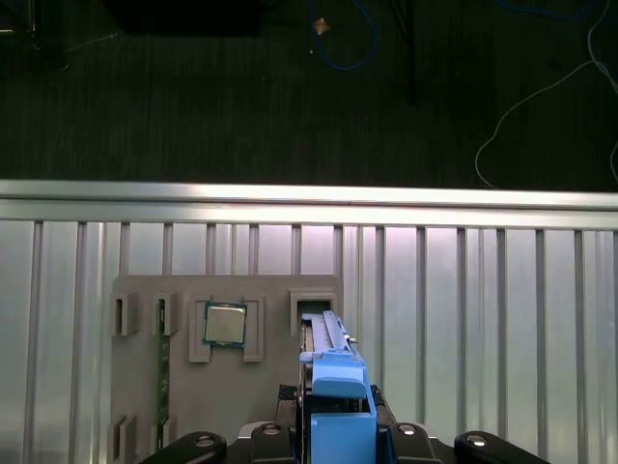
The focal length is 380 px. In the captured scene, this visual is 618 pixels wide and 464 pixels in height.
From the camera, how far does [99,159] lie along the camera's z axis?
45.91 inches

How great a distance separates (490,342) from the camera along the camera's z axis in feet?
1.198

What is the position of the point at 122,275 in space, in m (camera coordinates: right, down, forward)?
(-0.169, 0.036, 0.343)

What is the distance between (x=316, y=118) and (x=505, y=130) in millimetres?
621

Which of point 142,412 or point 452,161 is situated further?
point 452,161

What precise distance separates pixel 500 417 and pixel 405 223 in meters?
0.207

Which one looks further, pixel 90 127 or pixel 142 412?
pixel 90 127

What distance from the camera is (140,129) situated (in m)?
1.175

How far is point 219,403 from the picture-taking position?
1.112ft

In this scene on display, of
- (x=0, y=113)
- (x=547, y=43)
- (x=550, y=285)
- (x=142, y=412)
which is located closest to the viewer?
(x=142, y=412)

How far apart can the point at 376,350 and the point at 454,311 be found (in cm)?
8.4

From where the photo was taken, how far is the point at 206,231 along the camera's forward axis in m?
0.356

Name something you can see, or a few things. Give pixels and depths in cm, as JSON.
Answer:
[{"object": "grey holder plate", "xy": [140, 376], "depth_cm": 33.8}]

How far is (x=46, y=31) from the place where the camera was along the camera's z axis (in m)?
1.171

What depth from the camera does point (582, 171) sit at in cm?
125.0

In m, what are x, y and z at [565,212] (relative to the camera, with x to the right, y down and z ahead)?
(0.254, -0.024, 0.374)

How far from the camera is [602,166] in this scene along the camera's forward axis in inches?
49.42

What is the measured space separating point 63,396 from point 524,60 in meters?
1.501
